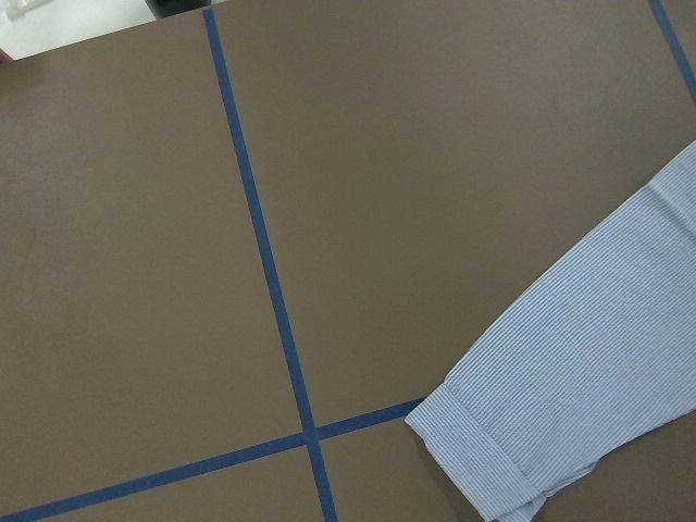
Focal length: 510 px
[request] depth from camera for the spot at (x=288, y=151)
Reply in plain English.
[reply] Around 44.5 centimetres.
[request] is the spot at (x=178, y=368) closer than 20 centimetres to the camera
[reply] No
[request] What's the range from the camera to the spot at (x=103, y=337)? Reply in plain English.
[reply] 41.9 centimetres.
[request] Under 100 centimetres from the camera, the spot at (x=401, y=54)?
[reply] Yes
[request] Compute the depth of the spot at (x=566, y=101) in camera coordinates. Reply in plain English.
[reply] It's about 44.6 centimetres away.
